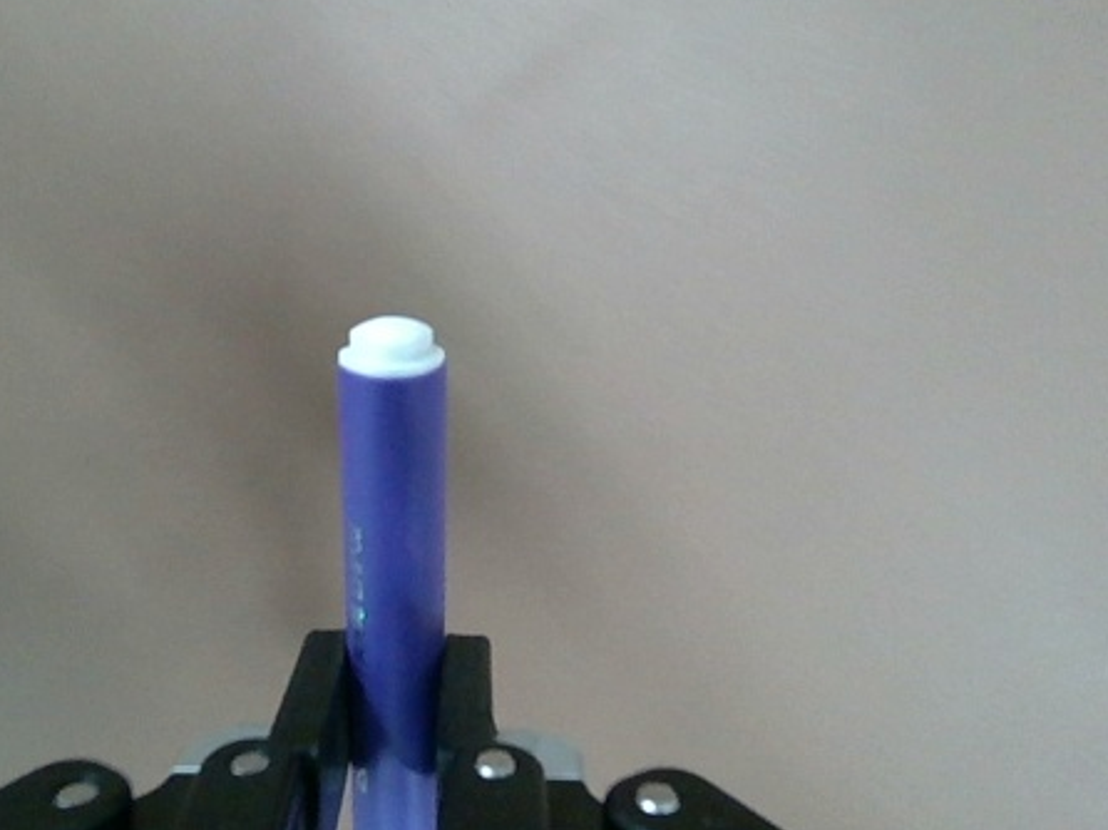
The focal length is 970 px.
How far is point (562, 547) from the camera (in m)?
0.302
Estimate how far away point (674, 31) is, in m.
0.266
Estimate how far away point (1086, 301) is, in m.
0.286
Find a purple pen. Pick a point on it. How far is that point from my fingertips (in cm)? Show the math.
Where the fingertips would meet: at (394, 693), depth ≈ 16.4 cm
Purple pen: at (388, 366), depth ≈ 13.6 cm
Forward = object depth − fingertip depth = 13.6 − 16.4 = -2.8 cm
Right of the fingertips ≈ 0.1 cm
Down from the fingertips ≈ -5.7 cm
Total distance = √(forward² + right² + down²) = √((-2.8)² + 0.1² + (-5.7)²) = 6.4 cm
